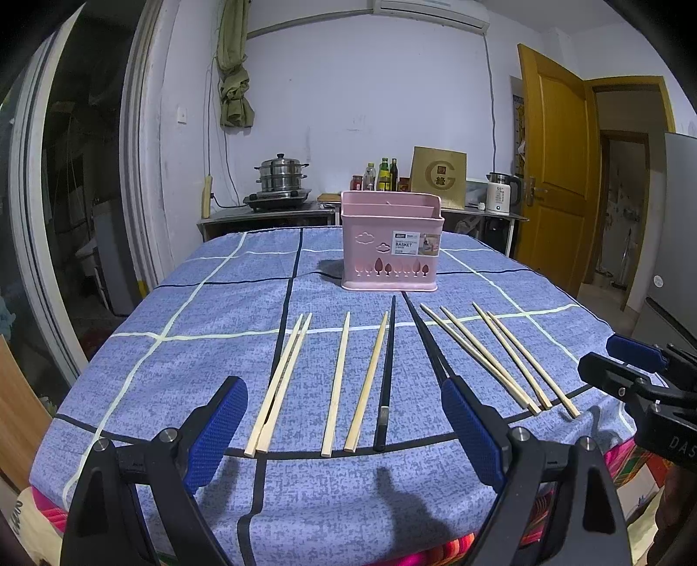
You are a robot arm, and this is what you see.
Can you tell how far the blue checked cloth near [208, 304] is from the camera? Use millimeters. Tell me briefly.
Answer: Roughly 348 millimetres from the viewpoint.
Does the brown box near [438, 176] sit beyond the 2000 millimetres mark from the camera? (yes/no)
Answer: no
Of the white kettle near [499, 193] and the pink utensil basket near [389, 241], which is a longer way from the camera? Tell me briefly.
Answer: The white kettle.
distance camera the spot at pixel [301, 89]
Use millimeters. Tell me briefly.
Answer: 1316 millimetres from the camera.
I need to know: is the steamer pot near [281, 170] nearer the camera than the spot at pixel [143, 191] is? (yes/no)
Answer: no
Which is at less depth: the spot at pixel [295, 90] or the spot at pixel [414, 303]? Tell me briefly.
Answer: The spot at pixel [414, 303].
